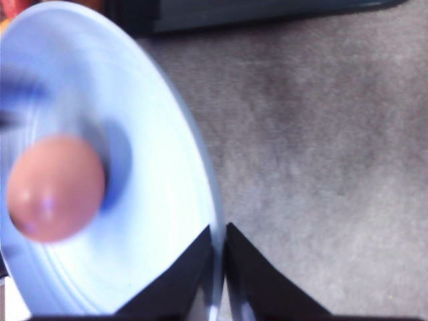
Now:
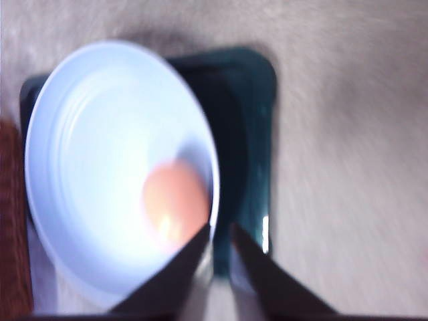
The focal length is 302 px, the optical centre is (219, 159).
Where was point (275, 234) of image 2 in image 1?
out of view
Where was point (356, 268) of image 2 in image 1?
out of view
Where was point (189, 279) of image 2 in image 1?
on the gripper
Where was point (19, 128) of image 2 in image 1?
out of view
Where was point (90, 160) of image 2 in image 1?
out of view
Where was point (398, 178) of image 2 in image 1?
out of view
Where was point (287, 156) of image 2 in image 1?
out of view
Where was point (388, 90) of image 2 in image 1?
out of view
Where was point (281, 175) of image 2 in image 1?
out of view
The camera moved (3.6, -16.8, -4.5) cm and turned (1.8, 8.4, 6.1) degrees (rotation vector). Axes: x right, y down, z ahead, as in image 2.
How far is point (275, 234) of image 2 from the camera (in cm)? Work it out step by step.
Same point in image 1: out of view, so can't triangulate
Depth ≈ 19.5 cm
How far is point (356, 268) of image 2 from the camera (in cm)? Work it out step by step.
Same point in image 1: out of view, so can't triangulate
Depth ≈ 17.4 cm
